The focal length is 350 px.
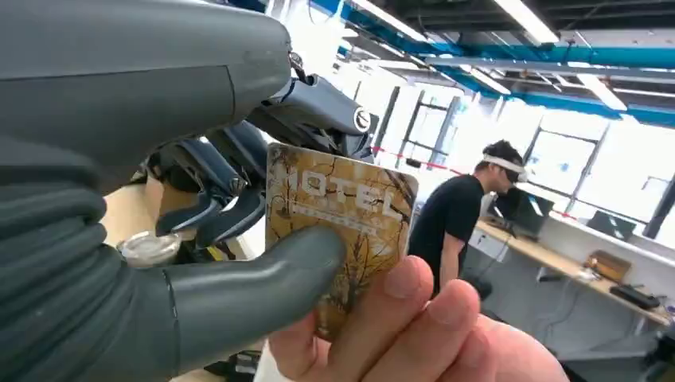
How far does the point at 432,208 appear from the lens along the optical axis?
1.771 meters

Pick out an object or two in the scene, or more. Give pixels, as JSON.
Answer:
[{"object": "brown-and-gold printed plastic hotel card", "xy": [338, 231]}]

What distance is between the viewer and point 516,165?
1684mm
